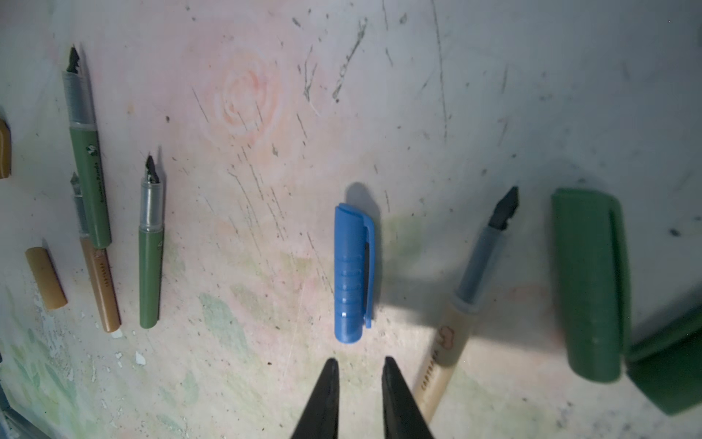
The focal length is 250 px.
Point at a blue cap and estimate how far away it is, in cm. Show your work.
Location: (354, 229)
Endpoints: (354, 342), (355, 208)
Size in the image = √((355 - 354)² + (342 - 208)²) = 134 px
Physical size ≈ 5.8 cm
Distance = focal length × physical size / size in the image = 250 × 5.8 / 134 = 10.8 cm
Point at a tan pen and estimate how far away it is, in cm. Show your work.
Location: (96, 255)
Endpoints: (74, 172), (114, 330)
Size in the image = √((114 - 74)² + (330 - 172)²) = 163 px
Physical size ≈ 12.2 cm
Distance = focal length × physical size / size in the image = 250 × 12.2 / 163 = 18.7 cm
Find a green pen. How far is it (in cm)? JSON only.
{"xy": [81, 117], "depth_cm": 15.9}
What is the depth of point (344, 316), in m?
0.112
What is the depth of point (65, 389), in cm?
30.8
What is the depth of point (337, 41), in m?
0.097
